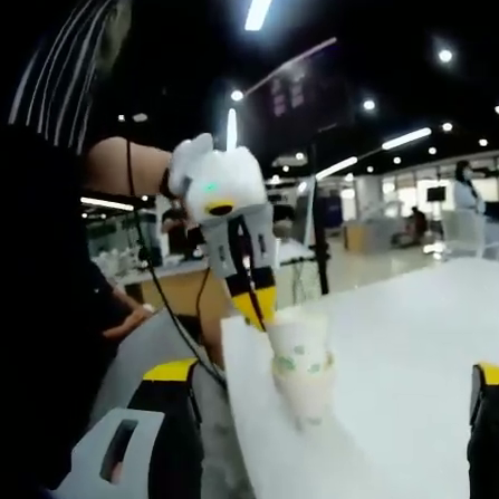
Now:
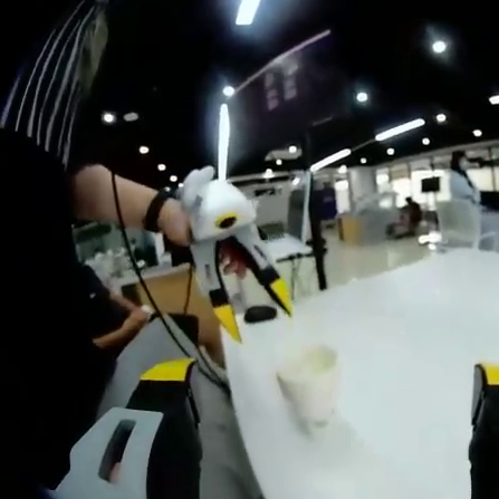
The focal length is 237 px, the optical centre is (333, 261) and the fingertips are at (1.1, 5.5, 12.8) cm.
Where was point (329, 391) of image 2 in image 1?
[324, 389]
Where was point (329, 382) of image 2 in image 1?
[325, 381]
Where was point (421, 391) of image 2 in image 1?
[418, 393]
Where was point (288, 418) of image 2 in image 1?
[282, 415]
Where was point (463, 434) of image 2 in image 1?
[462, 435]
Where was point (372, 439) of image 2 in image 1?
[366, 440]
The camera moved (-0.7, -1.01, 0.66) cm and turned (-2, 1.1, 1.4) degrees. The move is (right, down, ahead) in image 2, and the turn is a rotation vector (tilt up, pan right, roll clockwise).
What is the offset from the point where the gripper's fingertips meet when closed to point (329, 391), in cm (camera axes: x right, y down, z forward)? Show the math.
In image 1: (324, 389)
Lens distortion: too large to triangulate
Depth ≈ 22.2 cm
Right of the camera ≈ -0.5 cm
Down from the camera ≈ 13.6 cm
Offset = (right, down, depth) - fingertips = (-0.5, 13.6, 22.2) - (1.1, 5.5, 12.8) = (-1.6, 8.1, 9.4) cm
Would closing now pinch that exact spot? no
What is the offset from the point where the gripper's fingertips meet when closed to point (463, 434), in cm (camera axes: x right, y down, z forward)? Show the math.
In image 1: (462, 435)
Lens distortion: too large to triangulate
Depth ≈ 20.2 cm
Right of the camera ≈ 16.2 cm
Down from the camera ≈ 21.6 cm
Offset = (right, down, depth) - fingertips = (16.2, 21.6, 20.2) - (1.1, 5.5, 12.8) = (15.1, 16.1, 7.4) cm
Would closing now pinch that exact spot? no
